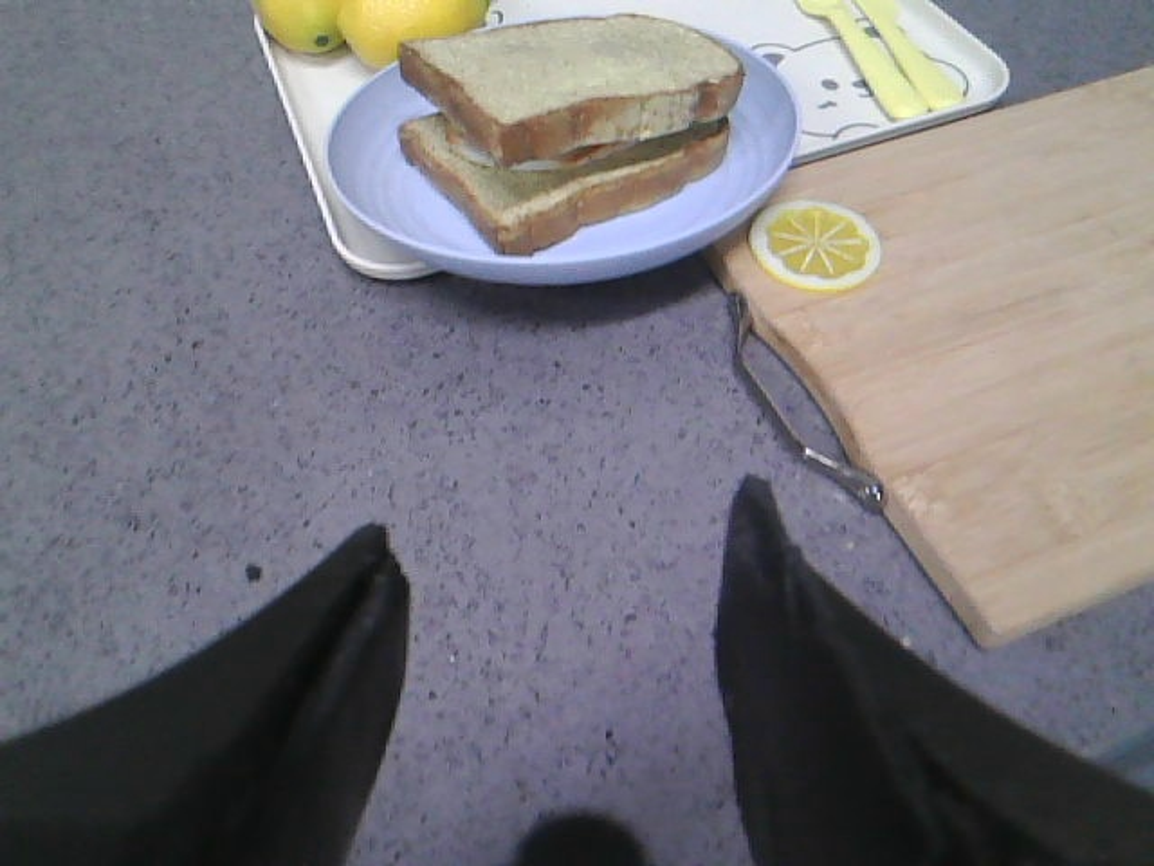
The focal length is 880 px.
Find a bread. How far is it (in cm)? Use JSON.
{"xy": [543, 89], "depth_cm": 37.1}
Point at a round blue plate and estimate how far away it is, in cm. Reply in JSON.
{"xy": [390, 197], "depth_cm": 43.2}
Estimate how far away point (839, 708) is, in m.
0.08
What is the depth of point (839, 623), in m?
0.09
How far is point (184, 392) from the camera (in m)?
0.38
